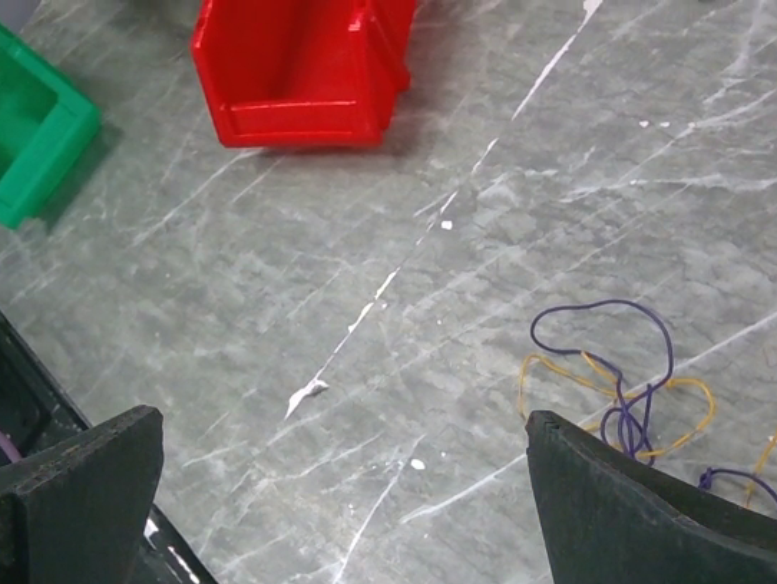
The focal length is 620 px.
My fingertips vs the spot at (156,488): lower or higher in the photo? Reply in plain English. The fingertips are higher in the photo.
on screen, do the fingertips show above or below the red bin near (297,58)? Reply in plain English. In the picture, the fingertips are below the red bin near (297,58).
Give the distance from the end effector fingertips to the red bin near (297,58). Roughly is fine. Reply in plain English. The red bin near (297,58) is located 0.38 meters from the end effector's fingertips.
